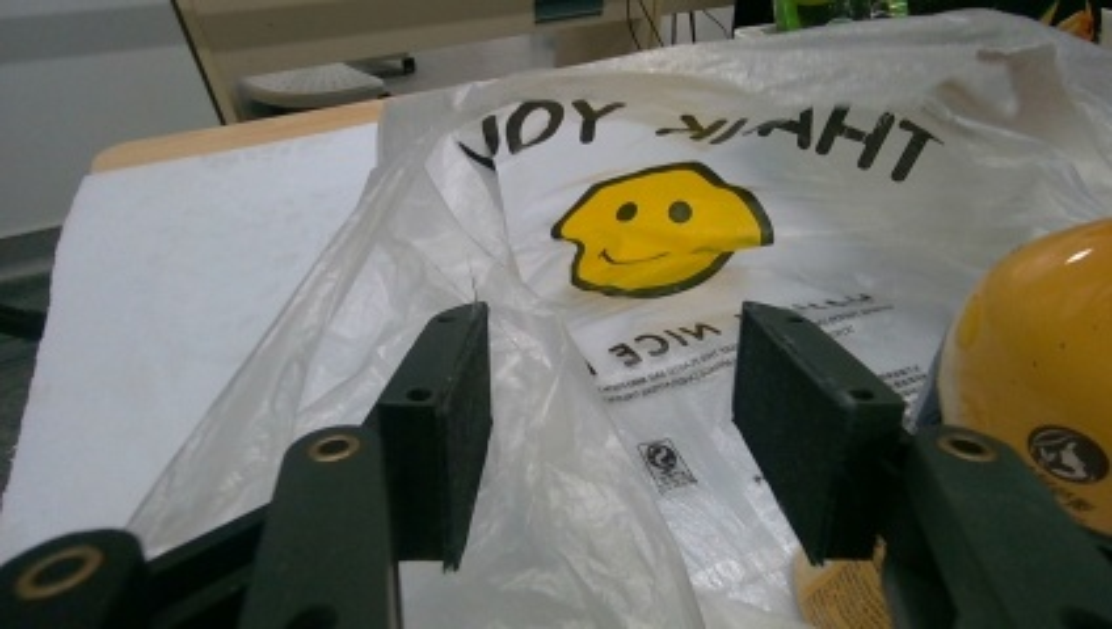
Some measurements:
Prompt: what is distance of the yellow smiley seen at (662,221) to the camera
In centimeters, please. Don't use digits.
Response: twenty-eight centimetres

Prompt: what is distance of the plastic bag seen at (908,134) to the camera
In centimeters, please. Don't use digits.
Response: twenty-four centimetres

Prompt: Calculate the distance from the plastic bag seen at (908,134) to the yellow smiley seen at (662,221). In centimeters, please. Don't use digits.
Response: eleven centimetres

